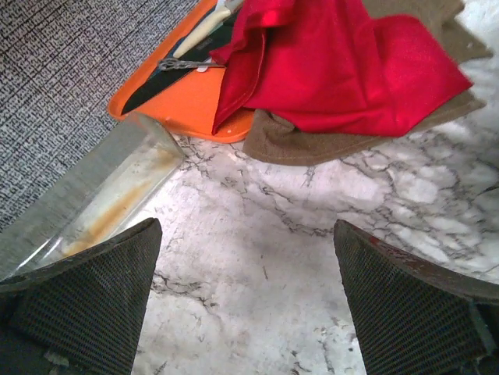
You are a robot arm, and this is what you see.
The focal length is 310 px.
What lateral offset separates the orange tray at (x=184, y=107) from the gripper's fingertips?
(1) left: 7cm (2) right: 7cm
(1) left: 7cm
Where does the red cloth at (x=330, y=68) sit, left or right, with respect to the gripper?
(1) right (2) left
(1) right
